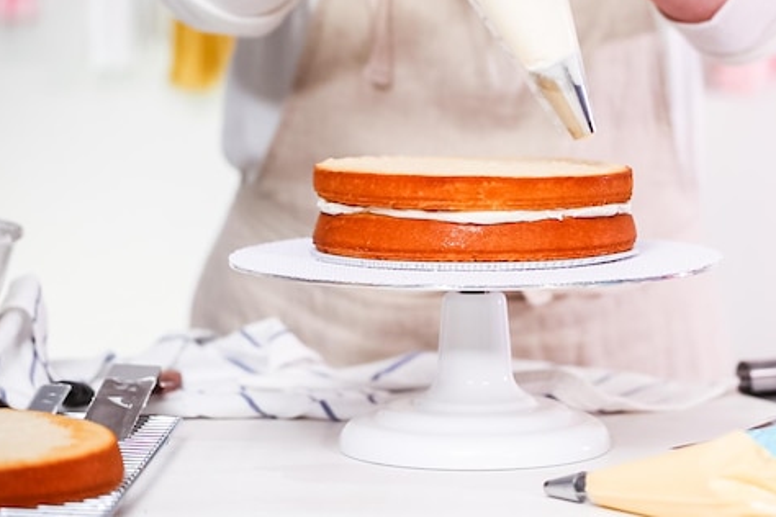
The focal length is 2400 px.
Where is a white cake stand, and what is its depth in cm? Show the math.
Location: (475, 352)
Edges: (234, 269), (711, 264)
Size in the image = √((711 − 234)² + (269 − 264)²) = 477 px
Physical size ≈ 30.0 cm
Distance from the camera = focal length × physical size / size in the image = 2400 × 30.0 / 477 = 150.9 cm
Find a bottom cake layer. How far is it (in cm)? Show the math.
Location: (470, 239)
Edges: (313, 239), (634, 239)
Size in the image = 634 − 313 = 321 px
Physical size ≈ 19.9 cm
Distance from the camera = focal length × physical size / size in the image = 2400 × 19.9 / 321 = 148.8 cm
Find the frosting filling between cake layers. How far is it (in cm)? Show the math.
Location: (478, 215)
Edges: (321, 211), (629, 211)
Size in the image = 629 − 321 = 308 px
Physical size ≈ 19.0 cm
Distance from the camera = focal length × physical size / size in the image = 2400 × 19.0 / 308 = 148.1 cm
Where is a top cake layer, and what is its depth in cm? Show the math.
Location: (470, 182)
Edges: (313, 182), (631, 185)
Size in the image = √((631 − 313)² + (185 − 182)²) = 318 px
Physical size ≈ 19.9 cm
Distance from the camera = focal length × physical size / size in the image = 2400 × 19.9 / 318 = 150.2 cm
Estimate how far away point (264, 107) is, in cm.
209.5
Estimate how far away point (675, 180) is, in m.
2.145
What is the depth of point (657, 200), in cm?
212.6
